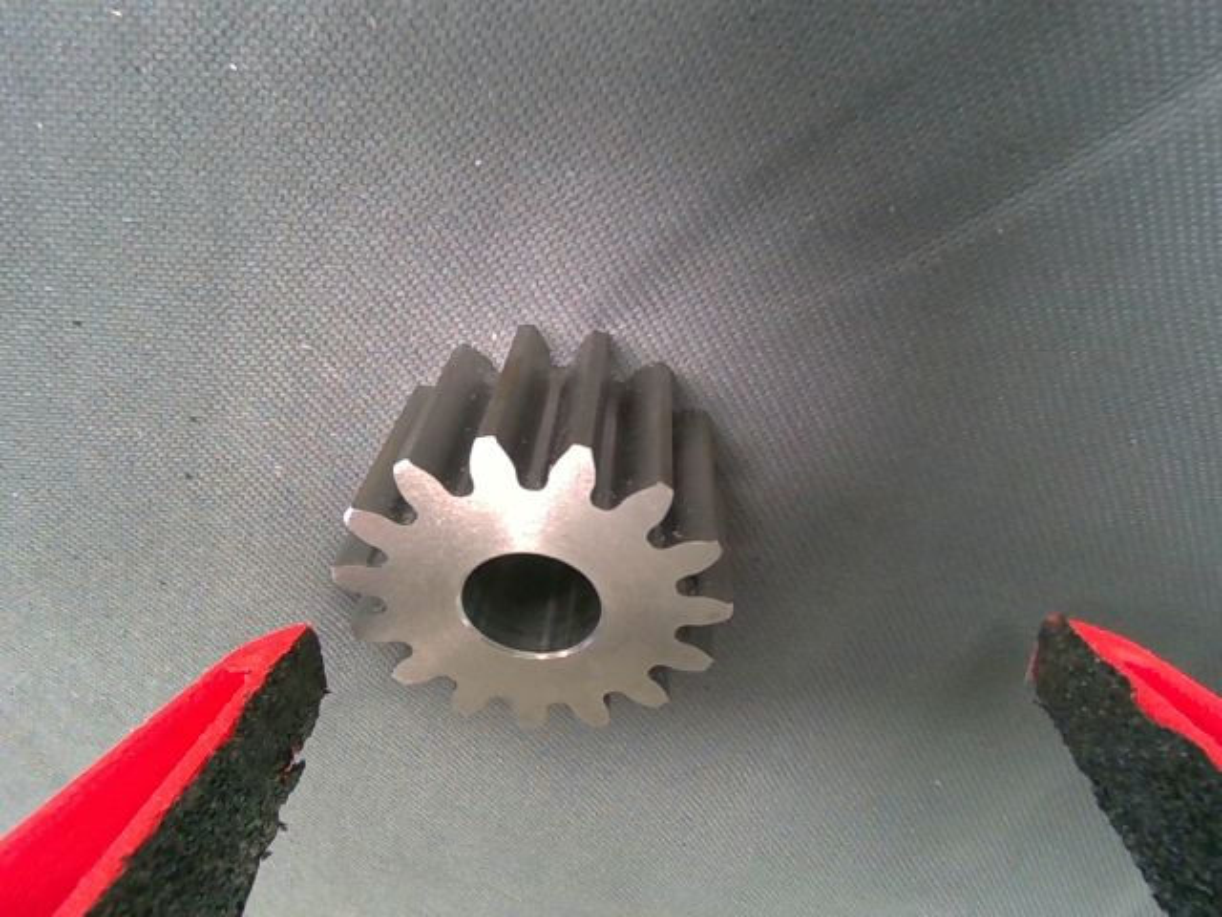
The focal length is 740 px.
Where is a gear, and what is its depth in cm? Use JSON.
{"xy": [531, 520], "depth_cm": 7.0}
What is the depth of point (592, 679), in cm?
8.2
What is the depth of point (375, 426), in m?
0.093
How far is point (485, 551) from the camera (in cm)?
7.2
